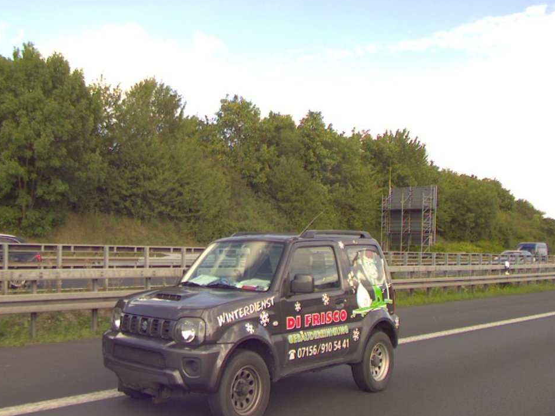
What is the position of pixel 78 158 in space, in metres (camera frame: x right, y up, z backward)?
(-11.01, 2.73, -31.44)

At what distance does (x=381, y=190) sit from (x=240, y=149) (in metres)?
15.7

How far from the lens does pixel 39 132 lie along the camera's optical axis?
102 feet

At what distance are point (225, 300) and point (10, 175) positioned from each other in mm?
27049

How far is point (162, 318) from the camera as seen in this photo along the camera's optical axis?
560cm

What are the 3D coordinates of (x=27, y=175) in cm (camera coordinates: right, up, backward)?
(-1327, 180, -2968)

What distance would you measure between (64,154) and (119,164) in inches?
436

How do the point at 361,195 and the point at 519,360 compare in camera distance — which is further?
the point at 361,195

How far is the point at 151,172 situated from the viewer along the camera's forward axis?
3975 cm

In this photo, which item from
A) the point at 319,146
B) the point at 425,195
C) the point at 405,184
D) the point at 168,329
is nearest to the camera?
the point at 168,329

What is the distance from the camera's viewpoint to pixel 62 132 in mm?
29148

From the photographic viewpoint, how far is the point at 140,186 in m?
40.5

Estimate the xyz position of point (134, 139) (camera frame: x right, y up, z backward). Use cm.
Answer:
(-993, 468, -4015)

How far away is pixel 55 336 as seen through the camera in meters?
9.53

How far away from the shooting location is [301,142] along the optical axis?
2219 inches

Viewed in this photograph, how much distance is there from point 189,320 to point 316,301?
128 cm

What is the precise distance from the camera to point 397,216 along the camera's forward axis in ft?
212

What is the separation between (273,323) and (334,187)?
56.2 m

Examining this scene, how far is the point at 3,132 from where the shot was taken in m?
29.0

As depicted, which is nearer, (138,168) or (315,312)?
(315,312)

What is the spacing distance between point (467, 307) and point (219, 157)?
3365 cm

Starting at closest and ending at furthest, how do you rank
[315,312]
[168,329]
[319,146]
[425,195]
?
[168,329] → [315,312] → [319,146] → [425,195]

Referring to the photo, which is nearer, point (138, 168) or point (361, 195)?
point (138, 168)
